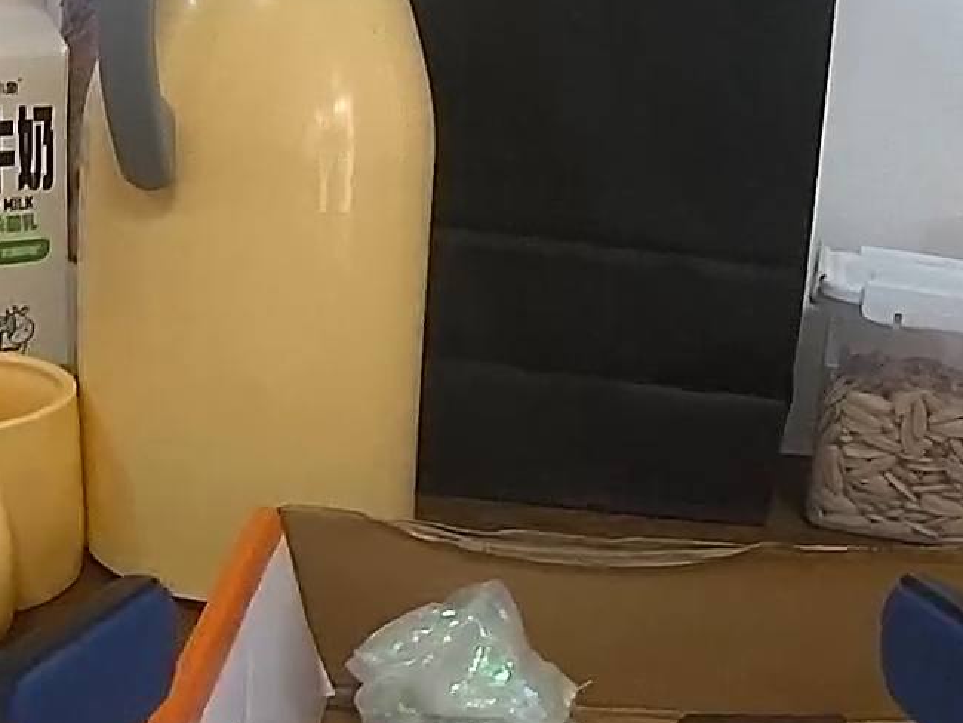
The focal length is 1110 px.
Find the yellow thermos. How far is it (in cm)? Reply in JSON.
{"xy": [258, 197], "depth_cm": 37.0}
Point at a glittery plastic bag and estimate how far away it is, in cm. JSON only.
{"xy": [467, 679], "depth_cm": 27.9}
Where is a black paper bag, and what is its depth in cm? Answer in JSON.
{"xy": [615, 150], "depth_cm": 50.5}
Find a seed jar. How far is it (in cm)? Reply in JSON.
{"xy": [916, 411], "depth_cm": 49.7}
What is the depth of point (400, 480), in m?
0.443
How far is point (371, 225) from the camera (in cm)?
39.8
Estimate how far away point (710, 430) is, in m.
0.521
